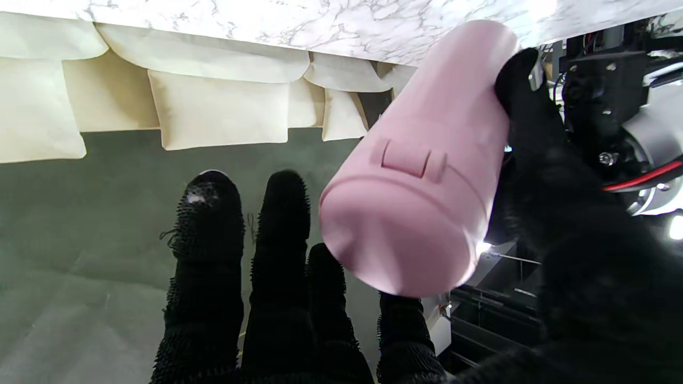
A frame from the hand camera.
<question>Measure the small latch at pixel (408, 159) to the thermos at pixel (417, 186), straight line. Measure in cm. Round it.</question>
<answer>1</answer>
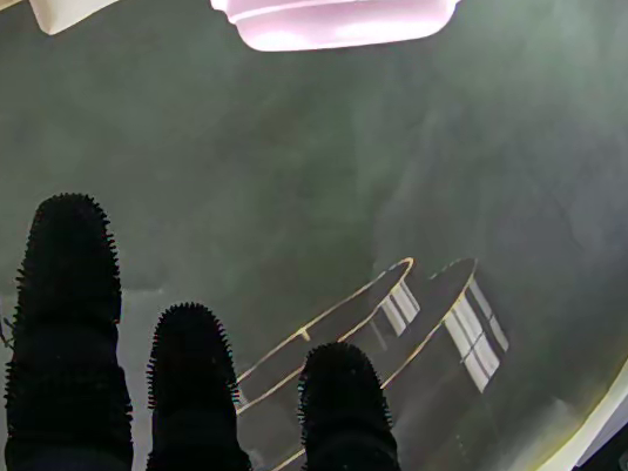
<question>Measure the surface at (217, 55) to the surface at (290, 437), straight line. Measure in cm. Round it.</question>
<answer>46</answer>
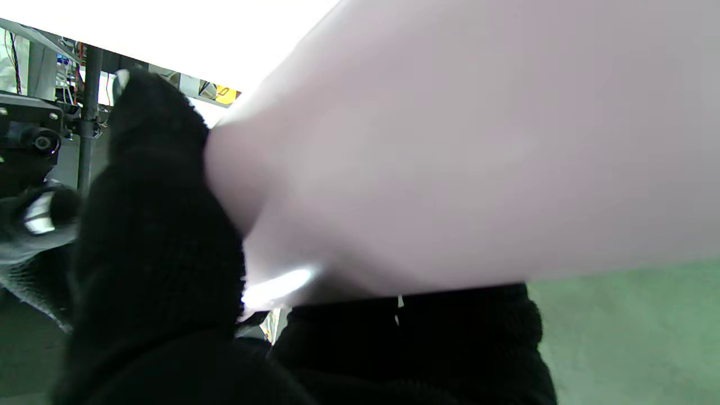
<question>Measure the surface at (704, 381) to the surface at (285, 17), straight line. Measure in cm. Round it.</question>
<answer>71</answer>
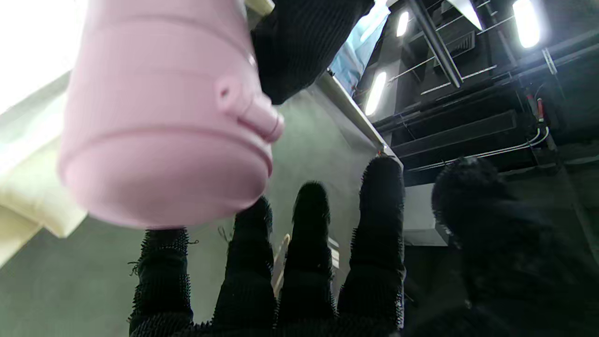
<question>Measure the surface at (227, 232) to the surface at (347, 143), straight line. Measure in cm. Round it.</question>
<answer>79</answer>
